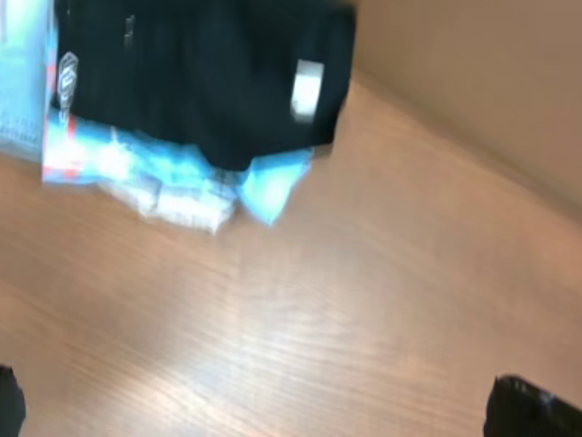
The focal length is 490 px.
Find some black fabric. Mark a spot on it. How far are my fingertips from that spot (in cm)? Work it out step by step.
Where the fingertips would meet: pixel (250, 393), depth ≈ 9.5 cm
Black fabric: pixel (195, 21), depth ≈ 36.9 cm
Forward = object depth - fingertip depth = 36.9 - 9.5 = 27.4 cm
Right of the fingertips ≈ -4.4 cm
Down from the fingertips ≈ -18.2 cm
Straight-line distance = √(forward² + right² + down²) = √(27.4² + (-4.4)² + (-18.2)²) = 33.2 cm
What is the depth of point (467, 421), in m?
0.504
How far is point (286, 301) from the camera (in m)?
0.485
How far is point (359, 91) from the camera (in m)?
0.559
